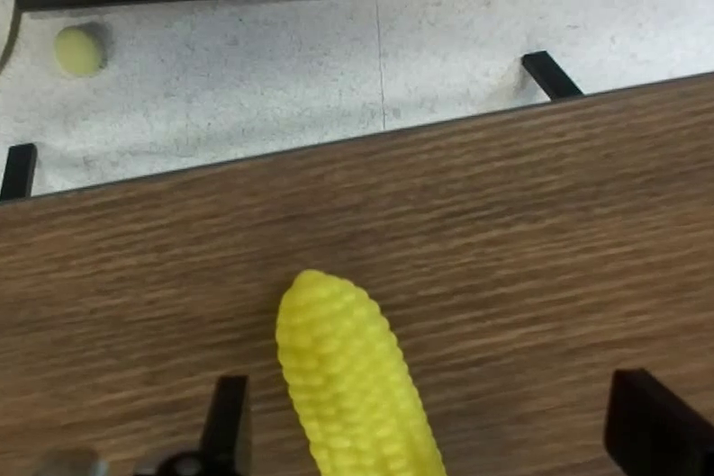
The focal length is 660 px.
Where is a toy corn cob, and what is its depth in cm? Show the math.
Position in the image: (354, 394)
Edges: (306, 434), (416, 391)
Apparent size = sqrt((416 - 306)**2 + (434 - 391)**2) = 118 px
Physical size ~ 3.5 cm
Depth = focal length * physical size / apparent size = 660 * 3.5 / 118 = 19.6 cm
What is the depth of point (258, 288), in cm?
20.4
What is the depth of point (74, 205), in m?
0.193
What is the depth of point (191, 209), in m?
0.197
